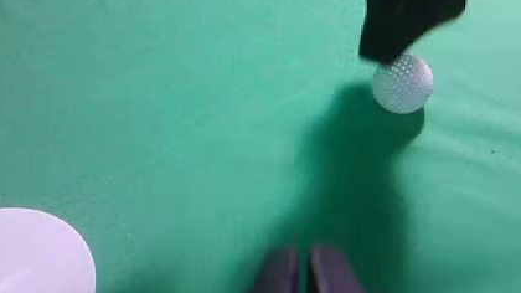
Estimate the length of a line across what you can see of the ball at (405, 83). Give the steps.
True span: about 3.9 cm
Edges: (372, 83), (433, 83)
Apparent span = 433 - 372 = 61 px
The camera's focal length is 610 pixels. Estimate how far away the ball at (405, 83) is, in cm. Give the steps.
Distance = focal length * true span / apparent span = 610 * 3.9 / 61 = 39.0 cm
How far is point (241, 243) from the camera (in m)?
0.360
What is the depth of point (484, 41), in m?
0.446
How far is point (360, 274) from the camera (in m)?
0.341
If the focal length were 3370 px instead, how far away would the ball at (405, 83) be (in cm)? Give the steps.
Distance = focal length * true span / apparent span = 3370 * 3.9 / 61 = 215.5 cm
